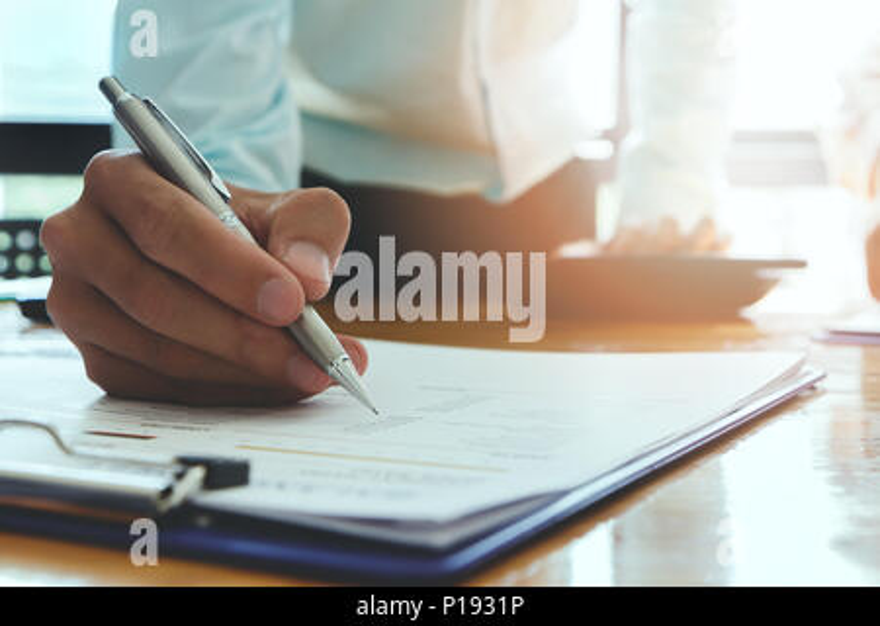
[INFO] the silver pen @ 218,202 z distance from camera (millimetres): 444
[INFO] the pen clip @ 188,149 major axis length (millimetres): 41
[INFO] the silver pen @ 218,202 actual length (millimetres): 130
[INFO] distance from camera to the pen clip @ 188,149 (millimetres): 456
